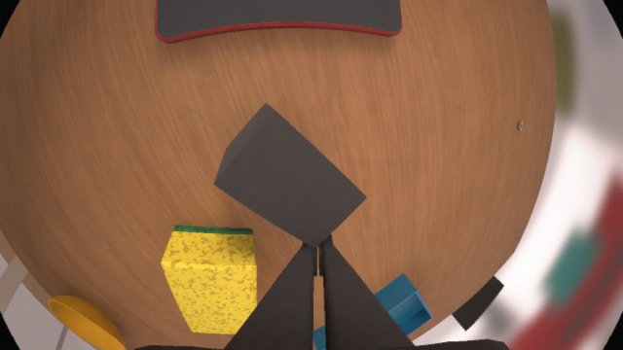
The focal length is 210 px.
The sponge at pixel 212,276 sits 3.9 inches from the camera.
The distance from the camera to the block at pixel 286,179 is 3.0 inches.
In this image, the depth of the spot at pixel 370,135 is roughly 5.3 inches.
Comparing the spot at pixel 362,122 with the spot at pixel 501,187, the nearer to the camera is the spot at pixel 362,122.
The spot at pixel 226,340 is at a depth of 7.5 inches.
Measured from the camera, the spot at pixel 428,246 is 8.4 inches away.
As far as I can tell, the spot at pixel 141,290 is 5.2 inches from the camera.
